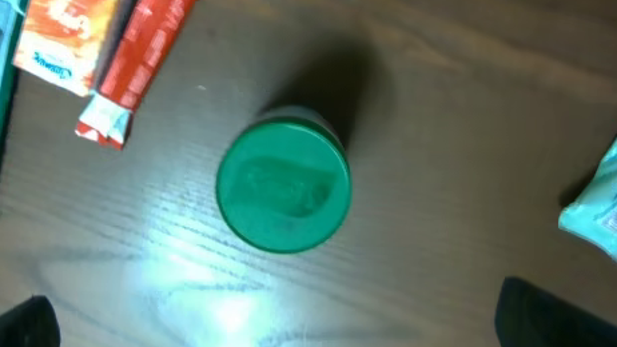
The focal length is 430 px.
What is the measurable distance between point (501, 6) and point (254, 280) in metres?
0.237

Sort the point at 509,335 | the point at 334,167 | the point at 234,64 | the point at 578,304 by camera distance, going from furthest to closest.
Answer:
the point at 578,304 → the point at 234,64 → the point at 334,167 → the point at 509,335

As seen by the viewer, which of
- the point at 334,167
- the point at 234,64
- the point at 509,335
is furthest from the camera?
the point at 234,64

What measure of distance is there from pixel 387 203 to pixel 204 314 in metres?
0.156

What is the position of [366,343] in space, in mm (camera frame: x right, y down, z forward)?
(41, 123, 320)

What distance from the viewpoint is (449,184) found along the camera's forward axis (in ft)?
0.954

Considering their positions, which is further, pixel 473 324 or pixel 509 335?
pixel 473 324

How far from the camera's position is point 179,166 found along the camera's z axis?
29.0 cm

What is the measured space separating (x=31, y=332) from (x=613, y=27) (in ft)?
1.048

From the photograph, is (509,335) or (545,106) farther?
(545,106)

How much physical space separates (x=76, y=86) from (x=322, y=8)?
15.8 cm

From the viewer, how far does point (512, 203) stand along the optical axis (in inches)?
11.54

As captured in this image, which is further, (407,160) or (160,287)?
(160,287)

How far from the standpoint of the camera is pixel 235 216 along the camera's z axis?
8.28 inches

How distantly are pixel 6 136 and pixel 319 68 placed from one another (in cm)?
22.6

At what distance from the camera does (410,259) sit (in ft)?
0.996

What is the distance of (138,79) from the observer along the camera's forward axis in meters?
0.266

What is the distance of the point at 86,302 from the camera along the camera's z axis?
1.041 feet

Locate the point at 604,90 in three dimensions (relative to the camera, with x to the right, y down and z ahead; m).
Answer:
(0.177, -0.050, 0.276)

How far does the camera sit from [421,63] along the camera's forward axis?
0.895ft

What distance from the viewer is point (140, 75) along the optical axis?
0.266 m

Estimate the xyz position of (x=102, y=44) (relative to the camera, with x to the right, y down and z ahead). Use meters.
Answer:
(-0.124, -0.077, 0.247)

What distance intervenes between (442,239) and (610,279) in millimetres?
112
